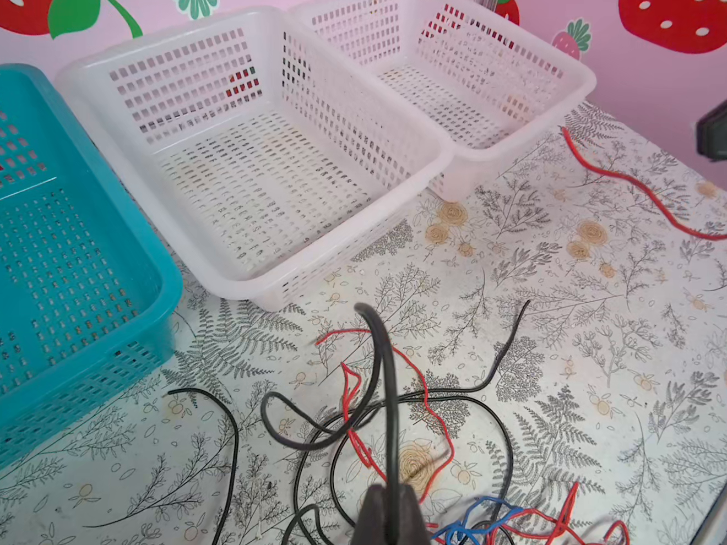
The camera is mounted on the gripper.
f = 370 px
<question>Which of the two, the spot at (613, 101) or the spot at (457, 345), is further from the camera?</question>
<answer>The spot at (613, 101)</answer>
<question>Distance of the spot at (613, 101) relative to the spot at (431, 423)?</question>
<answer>Approx. 0.656 metres</answer>
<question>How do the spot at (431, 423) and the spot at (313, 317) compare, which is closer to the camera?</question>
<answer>The spot at (431, 423)</answer>
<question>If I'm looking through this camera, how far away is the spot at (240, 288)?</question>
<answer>Approx. 0.276 metres</answer>
